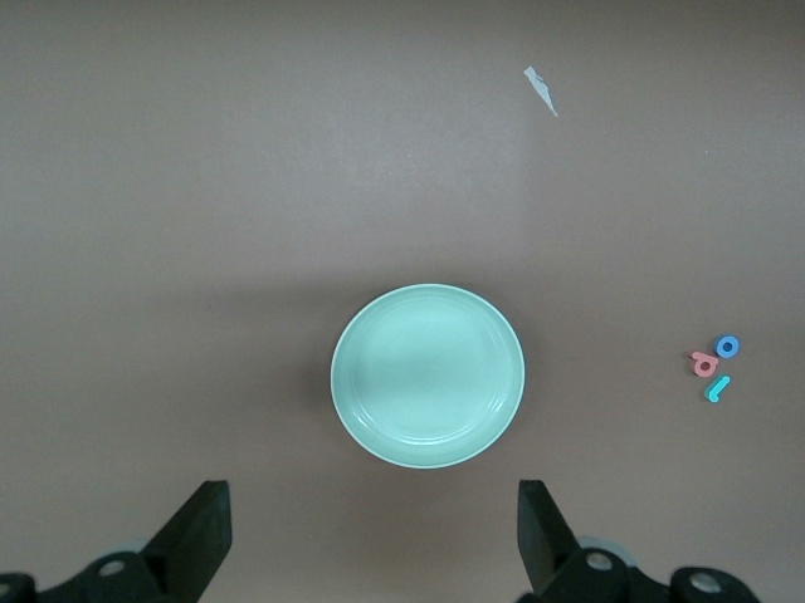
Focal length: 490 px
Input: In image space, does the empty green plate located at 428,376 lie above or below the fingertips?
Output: above
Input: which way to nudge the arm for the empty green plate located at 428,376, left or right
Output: right
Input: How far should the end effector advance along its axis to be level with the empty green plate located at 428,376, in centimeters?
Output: approximately 35.3 centimeters
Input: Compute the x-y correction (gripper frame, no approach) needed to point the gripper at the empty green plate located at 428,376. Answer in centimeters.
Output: right by 3.3 centimeters; down by 4.3 centimeters
